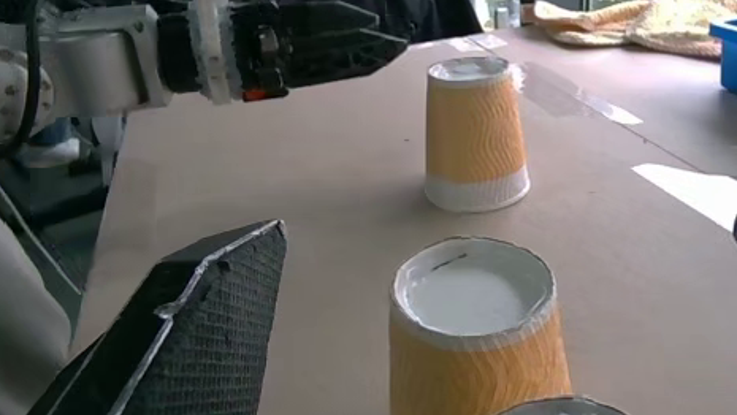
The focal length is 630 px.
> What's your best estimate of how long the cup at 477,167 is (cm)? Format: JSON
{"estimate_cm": 9.8}
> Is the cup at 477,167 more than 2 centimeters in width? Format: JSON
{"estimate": true}
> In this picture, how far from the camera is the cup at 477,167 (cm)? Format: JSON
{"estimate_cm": 39.1}
